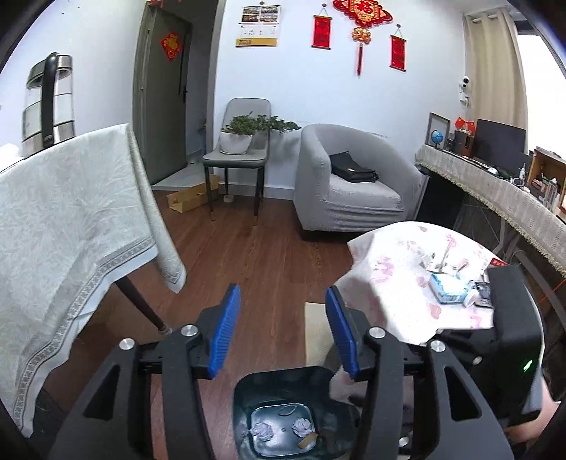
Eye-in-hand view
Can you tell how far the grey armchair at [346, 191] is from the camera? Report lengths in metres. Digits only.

1.100

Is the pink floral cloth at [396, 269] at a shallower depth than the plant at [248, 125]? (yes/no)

Yes

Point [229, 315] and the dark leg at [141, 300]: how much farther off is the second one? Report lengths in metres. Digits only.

0.428

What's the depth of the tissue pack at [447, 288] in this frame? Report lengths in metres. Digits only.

0.264

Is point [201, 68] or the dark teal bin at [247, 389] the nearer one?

dark teal bin at [247, 389]

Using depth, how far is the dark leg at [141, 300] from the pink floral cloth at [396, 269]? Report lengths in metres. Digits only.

0.650

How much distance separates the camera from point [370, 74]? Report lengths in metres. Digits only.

1.231

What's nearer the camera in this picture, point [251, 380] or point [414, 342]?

point [414, 342]

